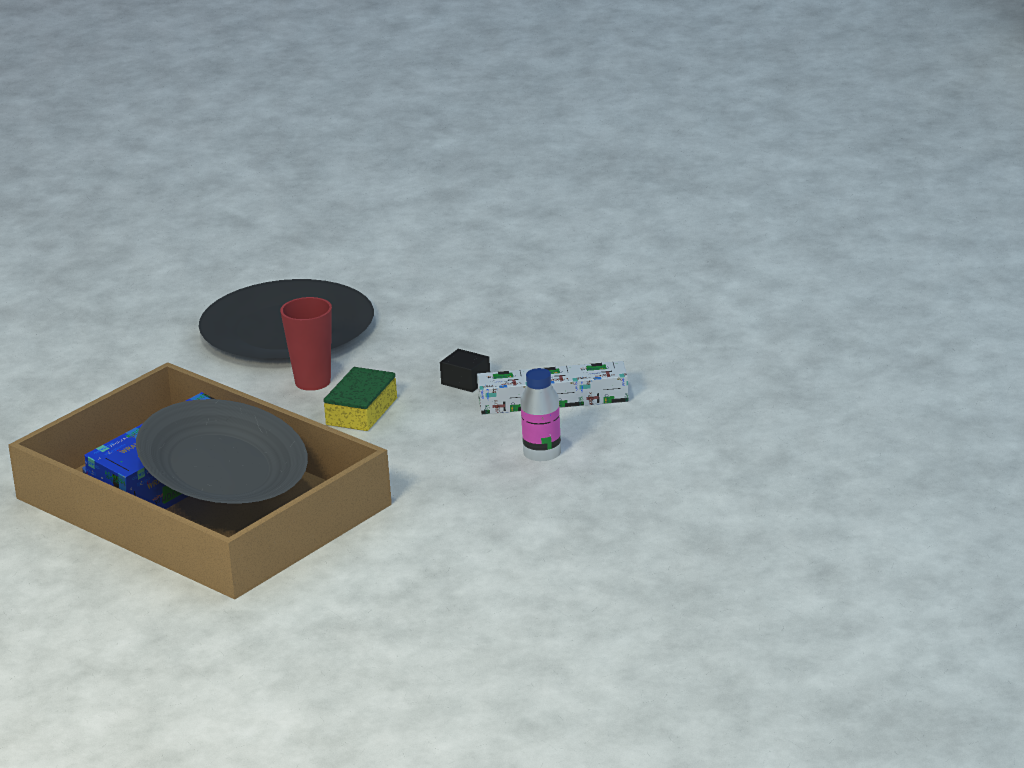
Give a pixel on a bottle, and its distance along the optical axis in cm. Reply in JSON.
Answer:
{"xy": [540, 417], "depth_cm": 338.8}

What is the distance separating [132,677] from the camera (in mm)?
3045

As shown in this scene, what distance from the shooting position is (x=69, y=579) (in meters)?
3.230

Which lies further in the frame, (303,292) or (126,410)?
(303,292)

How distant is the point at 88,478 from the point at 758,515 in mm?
784

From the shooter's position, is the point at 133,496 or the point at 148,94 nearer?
the point at 133,496

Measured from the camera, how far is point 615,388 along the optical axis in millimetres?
3528

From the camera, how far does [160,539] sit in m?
3.227

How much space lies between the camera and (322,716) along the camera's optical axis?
2963mm

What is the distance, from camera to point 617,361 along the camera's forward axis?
355.8 cm

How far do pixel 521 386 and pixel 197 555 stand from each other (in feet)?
1.732

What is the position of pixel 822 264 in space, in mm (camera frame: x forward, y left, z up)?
(3858, -427, 164)

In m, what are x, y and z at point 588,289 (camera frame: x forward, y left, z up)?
(3.826, -0.104, 0.129)

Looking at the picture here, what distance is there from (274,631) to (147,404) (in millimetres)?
512

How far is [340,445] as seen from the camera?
3.351 m

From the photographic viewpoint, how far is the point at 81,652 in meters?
3.094

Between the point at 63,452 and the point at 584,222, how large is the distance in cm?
93.3

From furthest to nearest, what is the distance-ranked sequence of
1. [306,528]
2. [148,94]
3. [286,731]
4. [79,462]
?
1. [148,94]
2. [79,462]
3. [306,528]
4. [286,731]
